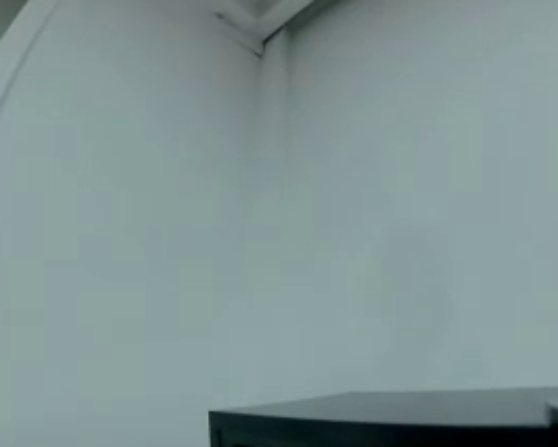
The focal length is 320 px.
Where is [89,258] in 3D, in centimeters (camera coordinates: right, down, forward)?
(-52.7, 7.0, 86.3)

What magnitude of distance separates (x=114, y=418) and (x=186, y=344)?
0.302 m

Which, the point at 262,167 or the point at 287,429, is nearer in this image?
the point at 287,429

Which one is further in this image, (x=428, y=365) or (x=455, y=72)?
(x=455, y=72)

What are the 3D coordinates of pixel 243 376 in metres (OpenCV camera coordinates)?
(-0.141, 0.517, 1.029)

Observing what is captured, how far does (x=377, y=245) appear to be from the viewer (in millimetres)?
895

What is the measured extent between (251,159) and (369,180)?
57.4 centimetres

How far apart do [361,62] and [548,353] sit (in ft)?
3.790

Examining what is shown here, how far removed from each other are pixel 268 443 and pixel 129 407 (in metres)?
0.719

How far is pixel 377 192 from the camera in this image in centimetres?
95.1

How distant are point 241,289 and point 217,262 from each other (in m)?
0.128

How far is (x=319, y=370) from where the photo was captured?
35.21 inches

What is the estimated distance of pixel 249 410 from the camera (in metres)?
0.304

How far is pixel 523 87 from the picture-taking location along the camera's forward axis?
0.729 meters

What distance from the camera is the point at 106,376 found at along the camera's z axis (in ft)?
2.532

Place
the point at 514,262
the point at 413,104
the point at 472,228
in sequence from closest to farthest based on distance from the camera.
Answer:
1. the point at 514,262
2. the point at 472,228
3. the point at 413,104

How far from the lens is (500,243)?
654mm

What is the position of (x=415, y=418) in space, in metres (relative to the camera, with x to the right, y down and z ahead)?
(0.105, 0.149, 0.200)

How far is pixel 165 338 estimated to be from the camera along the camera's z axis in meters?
0.915

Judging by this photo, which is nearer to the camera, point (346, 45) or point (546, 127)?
point (546, 127)

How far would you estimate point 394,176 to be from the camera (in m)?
0.930

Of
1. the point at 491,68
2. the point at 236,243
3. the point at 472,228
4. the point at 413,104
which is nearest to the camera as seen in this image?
the point at 472,228

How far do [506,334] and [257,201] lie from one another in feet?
3.213
